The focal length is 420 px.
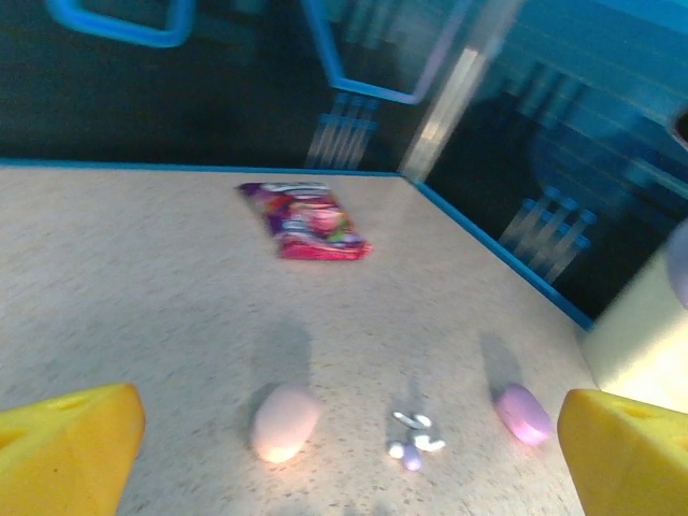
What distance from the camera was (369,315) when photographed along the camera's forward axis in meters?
0.475

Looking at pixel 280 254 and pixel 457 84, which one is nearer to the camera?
pixel 280 254

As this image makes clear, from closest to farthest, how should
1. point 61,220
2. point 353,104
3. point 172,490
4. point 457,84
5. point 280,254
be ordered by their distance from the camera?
point 172,490, point 61,220, point 280,254, point 353,104, point 457,84

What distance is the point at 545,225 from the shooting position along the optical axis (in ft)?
2.480

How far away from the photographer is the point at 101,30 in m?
0.445

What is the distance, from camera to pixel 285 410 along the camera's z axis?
1.001 ft

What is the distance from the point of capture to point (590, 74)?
0.679 metres

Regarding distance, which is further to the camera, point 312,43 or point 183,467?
point 312,43

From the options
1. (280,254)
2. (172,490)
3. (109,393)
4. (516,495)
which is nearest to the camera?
(109,393)

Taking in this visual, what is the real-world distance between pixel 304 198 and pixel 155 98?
224 mm

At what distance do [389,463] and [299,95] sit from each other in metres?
0.535

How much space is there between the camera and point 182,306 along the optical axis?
1.241 feet

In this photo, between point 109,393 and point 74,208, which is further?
point 74,208

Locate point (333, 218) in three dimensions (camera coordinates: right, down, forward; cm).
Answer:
(-1.3, -5.0, 54.7)

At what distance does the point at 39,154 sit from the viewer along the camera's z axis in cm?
48.1

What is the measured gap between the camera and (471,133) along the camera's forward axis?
0.842 m

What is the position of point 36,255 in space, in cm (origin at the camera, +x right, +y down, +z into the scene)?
(-26.8, -0.2, 36.0)

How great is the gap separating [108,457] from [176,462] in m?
0.224

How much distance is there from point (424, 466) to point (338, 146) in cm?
57.7

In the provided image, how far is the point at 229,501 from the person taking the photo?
266mm

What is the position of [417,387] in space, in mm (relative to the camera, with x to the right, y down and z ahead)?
(73, 129, 413)

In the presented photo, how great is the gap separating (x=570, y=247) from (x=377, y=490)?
0.591 meters

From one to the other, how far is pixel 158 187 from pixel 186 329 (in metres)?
0.232
